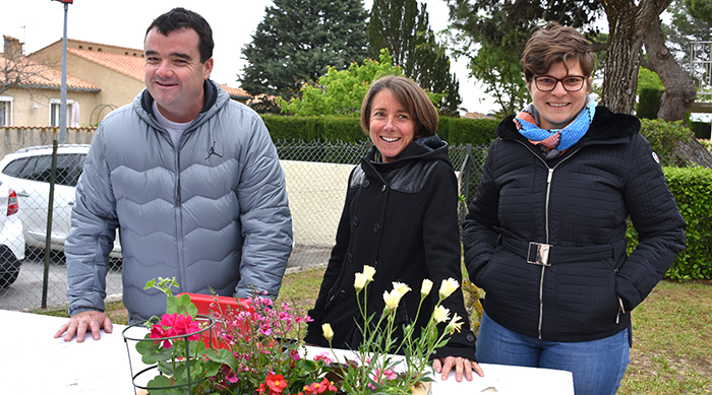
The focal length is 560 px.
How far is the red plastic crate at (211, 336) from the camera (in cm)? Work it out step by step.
Endpoints: (179, 293), (248, 329)
Actual span: about 20.2 cm
Span in the image = sqrt((248 - 179)^2 + (329 - 293)^2) = 78 px
Distance from the camera = focal length * actual span / span in the image = 560 * 20.2 / 78 = 145.0 cm
